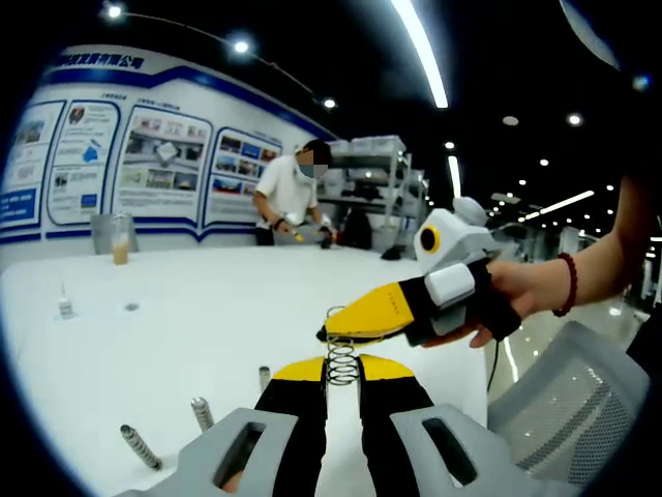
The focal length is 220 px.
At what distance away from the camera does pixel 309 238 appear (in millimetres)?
1780

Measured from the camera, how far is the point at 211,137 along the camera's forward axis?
1.768 meters

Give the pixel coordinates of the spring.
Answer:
(340,362)

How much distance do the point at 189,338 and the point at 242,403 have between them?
16.7 cm

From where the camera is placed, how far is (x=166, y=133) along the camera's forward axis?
133.6cm

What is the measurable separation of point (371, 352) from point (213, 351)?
25.8cm

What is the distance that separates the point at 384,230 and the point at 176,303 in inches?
86.96

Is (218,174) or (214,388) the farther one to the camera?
(218,174)

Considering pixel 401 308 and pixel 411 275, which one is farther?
pixel 411 275

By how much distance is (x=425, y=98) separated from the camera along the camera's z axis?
7.471 feet

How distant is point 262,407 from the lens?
0.062 metres

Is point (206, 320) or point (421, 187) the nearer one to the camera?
point (206, 320)

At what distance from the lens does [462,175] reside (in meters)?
4.342

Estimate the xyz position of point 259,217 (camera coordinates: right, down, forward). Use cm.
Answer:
(-96.4, -45.0, 260.1)

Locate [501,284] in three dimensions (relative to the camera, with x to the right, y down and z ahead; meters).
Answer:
(0.147, 0.027, 0.154)

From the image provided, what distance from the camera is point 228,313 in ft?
1.320

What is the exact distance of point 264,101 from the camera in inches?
84.45

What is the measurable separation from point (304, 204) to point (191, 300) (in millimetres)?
1292
